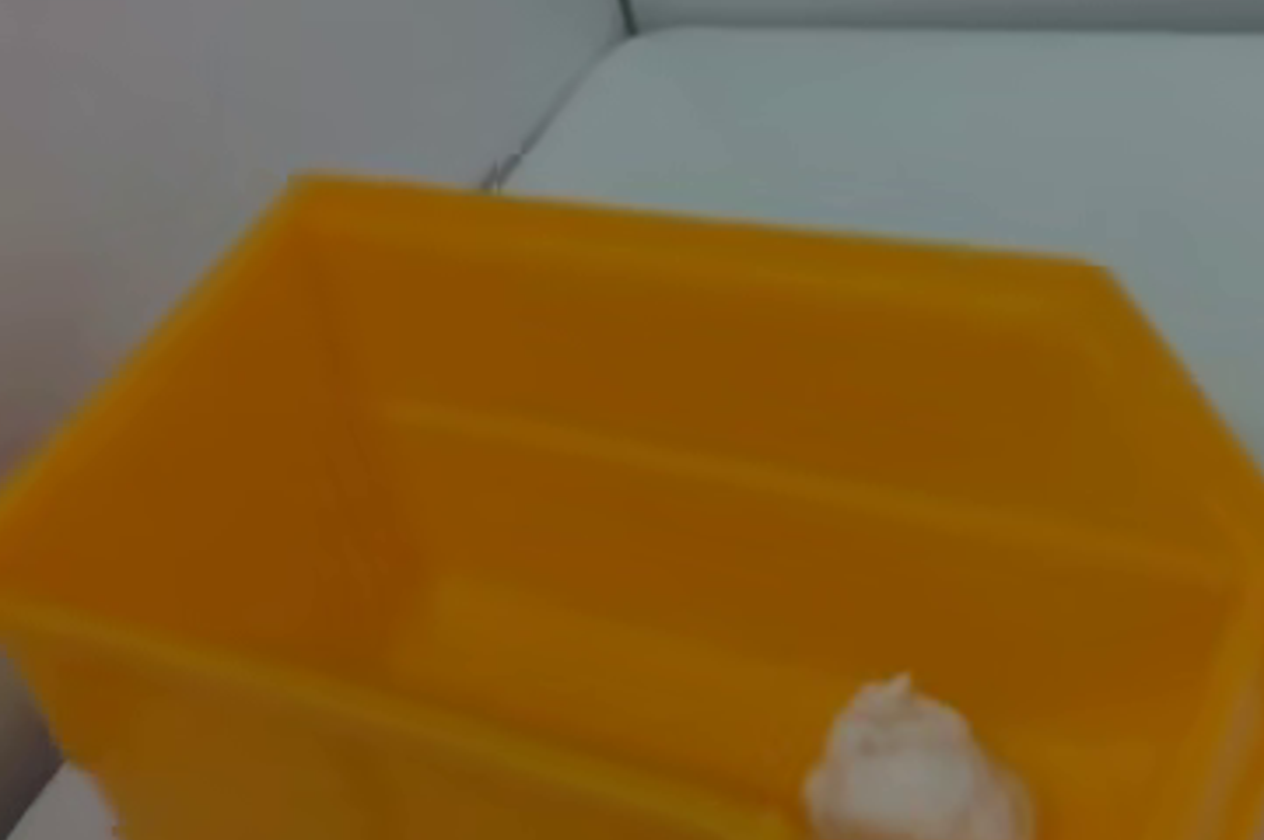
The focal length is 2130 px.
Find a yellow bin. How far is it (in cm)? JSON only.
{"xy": [453, 586], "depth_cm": 51.9}
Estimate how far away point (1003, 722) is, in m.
0.449
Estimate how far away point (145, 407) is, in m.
0.435
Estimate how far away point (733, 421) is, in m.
0.441
